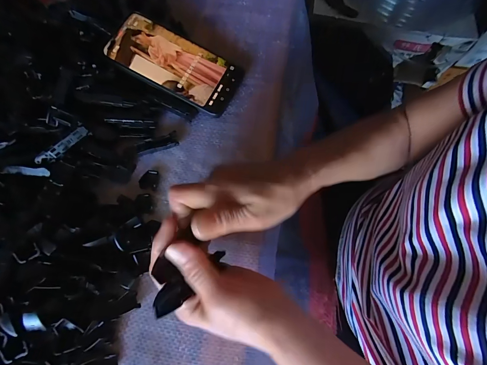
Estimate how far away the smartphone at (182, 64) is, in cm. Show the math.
Edges: (113, 35), (233, 98)
Actual size parallel to the image plane: about 16.8 cm
Size in pixels = sqrt((233 - 113)^2 + (98 - 35)^2) = 136 px
Focal length: about 280 px
Depth = focal length * actual size / size in pixels = 280 * 16.8 / 136 = 34.6 cm
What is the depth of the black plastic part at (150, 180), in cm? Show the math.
Edges: (138, 180), (159, 180)
Actual size parallel to the image plane: about 2.4 cm
Size in pixels = 159 - 138 = 21 px
Depth = focal length * actual size / size in pixels = 280 * 2.4 / 21 = 32.0 cm
